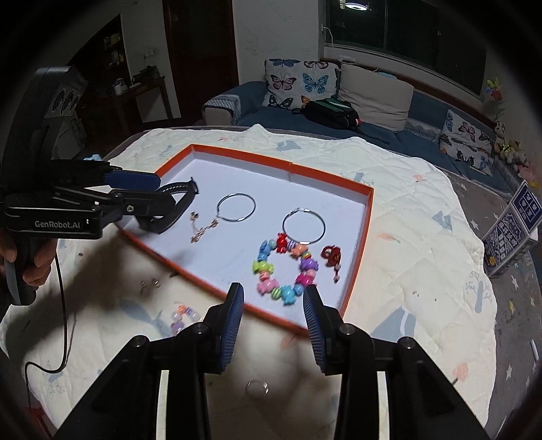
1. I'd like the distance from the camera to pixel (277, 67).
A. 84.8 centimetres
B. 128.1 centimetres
B
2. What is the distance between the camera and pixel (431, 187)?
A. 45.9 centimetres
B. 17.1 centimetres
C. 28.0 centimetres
C
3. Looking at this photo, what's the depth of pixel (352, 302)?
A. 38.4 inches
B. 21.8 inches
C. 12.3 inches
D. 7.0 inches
D
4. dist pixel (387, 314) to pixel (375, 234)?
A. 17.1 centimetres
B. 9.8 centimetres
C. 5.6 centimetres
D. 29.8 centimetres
B
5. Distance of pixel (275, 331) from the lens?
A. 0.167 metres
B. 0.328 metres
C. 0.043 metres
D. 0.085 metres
A
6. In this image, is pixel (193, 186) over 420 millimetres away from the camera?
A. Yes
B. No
B
